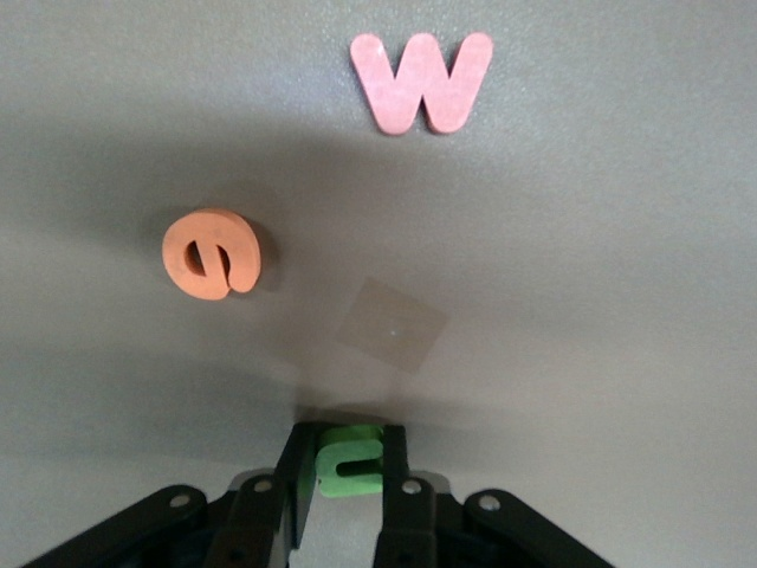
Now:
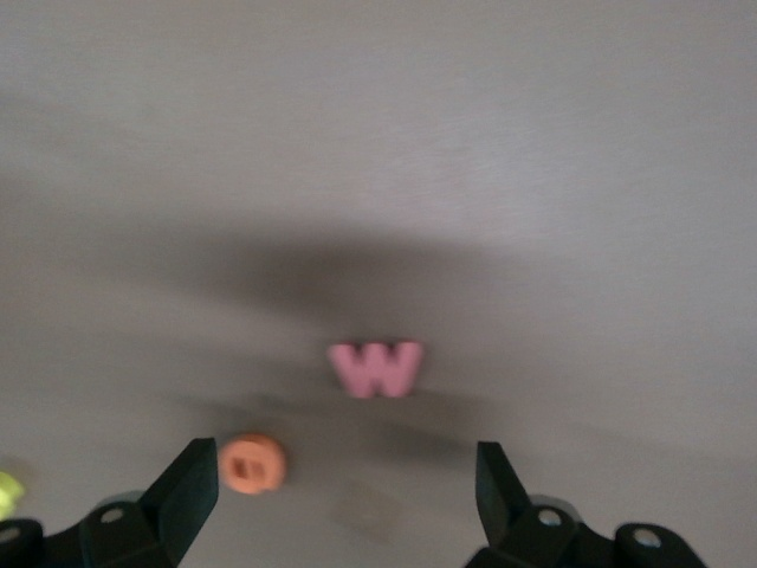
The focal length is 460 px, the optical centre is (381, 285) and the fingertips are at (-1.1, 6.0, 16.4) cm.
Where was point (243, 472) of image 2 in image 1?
[198, 263]
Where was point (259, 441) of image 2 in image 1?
[222, 213]
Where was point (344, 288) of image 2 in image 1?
out of view
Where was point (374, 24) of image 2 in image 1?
out of view
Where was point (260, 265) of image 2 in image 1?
out of view
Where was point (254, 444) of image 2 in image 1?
[215, 215]
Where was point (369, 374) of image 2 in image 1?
[411, 92]
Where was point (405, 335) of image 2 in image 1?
[469, 28]
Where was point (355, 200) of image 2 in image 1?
out of view
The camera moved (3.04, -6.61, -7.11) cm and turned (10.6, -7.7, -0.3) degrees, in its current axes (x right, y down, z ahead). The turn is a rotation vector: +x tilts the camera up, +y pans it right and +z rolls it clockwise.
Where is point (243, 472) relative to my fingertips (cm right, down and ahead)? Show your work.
Match in image 1: (198, 263)
Lens distortion: small
Without the rotation = (198, 263) rotated by (-10.6, 7.7, 0.3) degrees = (265, 347)
Parallax in y = 347 - 472 = -125 px
Pixels from centre = 347 - 285 = 62 px
Depth = (focal length * move down - pixels from centre * move ahead) / parallax = (460 * (-6.61) - 62 * (-7.11)) / (-125) = (-3040.6 - (-440.82)) / (-125) = -2599.78 / (-125) = 20.8 cm
Right of the camera = (x - centre x) * depth / focal length = (243 - 381) * 20.8 / 460 = -6.2 cm
Down from the camera = (y - centre y) * depth / focal length = (472 - 285) * 20.8 / 460 = 8.5 cm
Offset = (right, down, depth) - fingertips = (-6.2, 8.5, 20.8) - (-1.1, 6.0, 16.4) = (-5.1, 2.5, 4.4) cm
Would closing now pinch that exact spot? no
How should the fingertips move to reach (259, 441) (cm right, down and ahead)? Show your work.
Match in image 1: (222, 213)
Lens distortion: small
Without the rotation = (222, 213) rotated by (-10.6, 7.7, 0.3) degrees = (290, 299)
Parallax in y = 299 - 441 = -142 px
Pixels from centre = 299 - 285 = 14 px
Depth = (focal length * move down - pixels from centre * move ahead) / parallax = (460 * (-6.61) - 14 * (-7.11)) / (-142) = (-3040.6 - (-99.54)) / (-142) = -2941.06 / (-142) = 20.7 cm
Right of the camera = (x - centre x) * depth / focal length = (259 - 381) * 20.7 / 460 = -5.5 cm
Down from the camera = (y - centre y) * depth / focal length = (441 - 285) * 20.7 / 460 = 7.0 cm
Offset = (right, down, depth) - fingertips = (-5.5, 7.0, 20.7) - (-1.1, 6.0, 16.4) = (-4.4, 1.0, 4.3) cm
Would closing now pinch that exact spot? no
